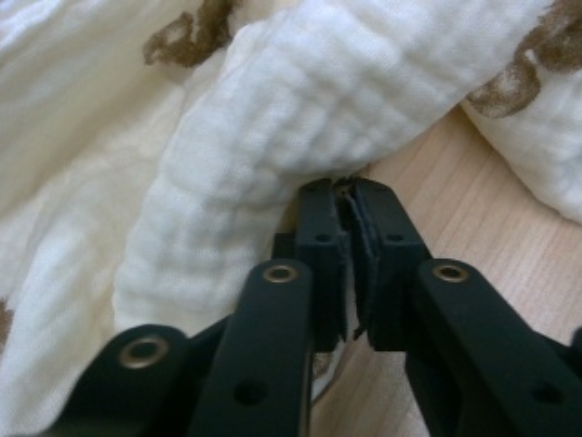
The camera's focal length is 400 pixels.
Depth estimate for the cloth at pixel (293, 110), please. approximately 0.086 m
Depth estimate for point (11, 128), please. approximately 0.128 m
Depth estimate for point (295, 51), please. approximately 0.082 m
